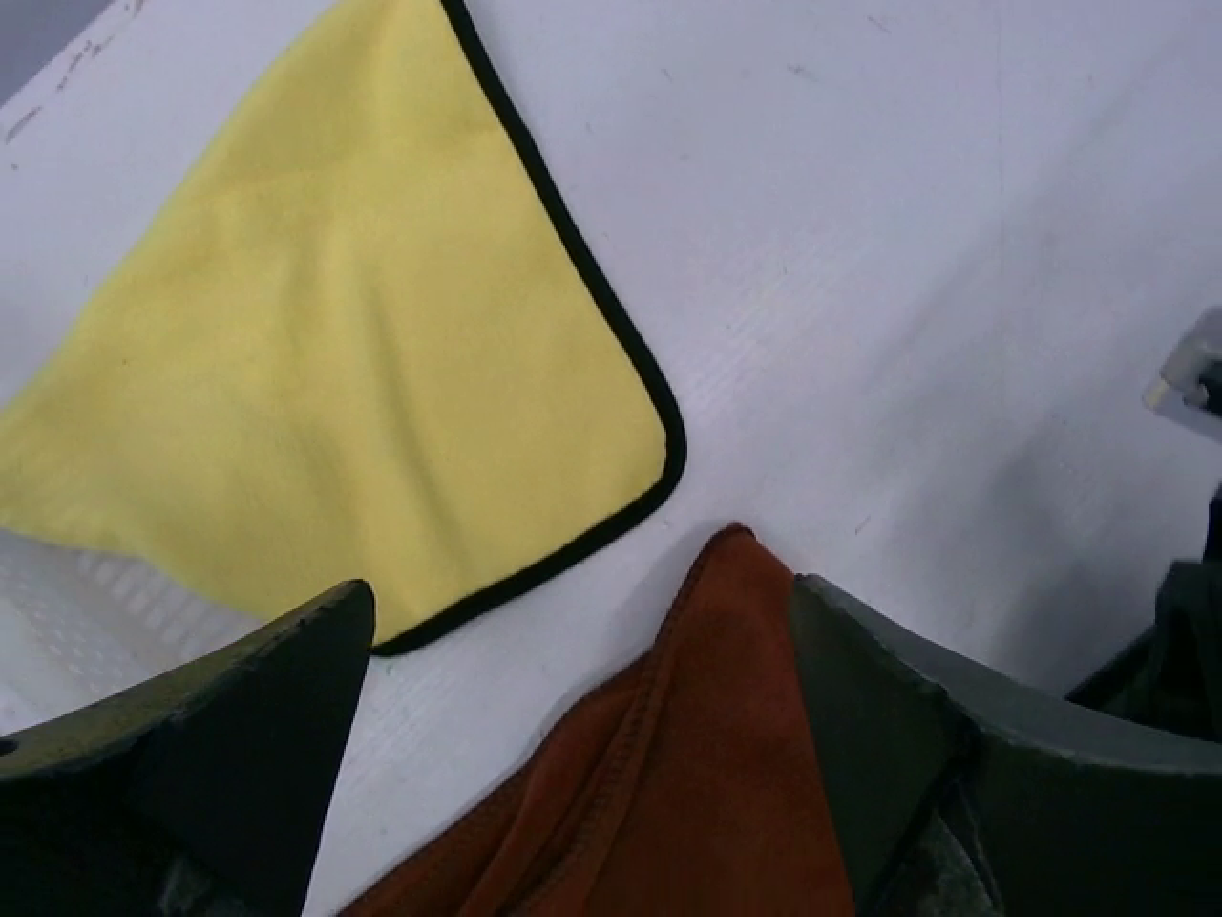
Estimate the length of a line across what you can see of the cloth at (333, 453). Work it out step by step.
Physical size ~ 22.4 cm
Endpoints: (185, 180), (432, 637)
Size in pixels = sqrt((432 - 185)**2 + (637 - 180)**2) = 519 px
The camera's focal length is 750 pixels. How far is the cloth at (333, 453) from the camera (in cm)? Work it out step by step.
Distance = focal length * physical size / size in pixels = 750 * 22.4 / 519 = 32.4 cm
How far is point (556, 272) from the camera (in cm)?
32.7
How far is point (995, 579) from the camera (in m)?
0.308
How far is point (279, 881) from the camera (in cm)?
10.5
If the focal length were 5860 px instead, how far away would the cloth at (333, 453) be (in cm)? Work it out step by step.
Distance = focal length * physical size / size in pixels = 5860 * 22.4 / 519 = 252.9 cm
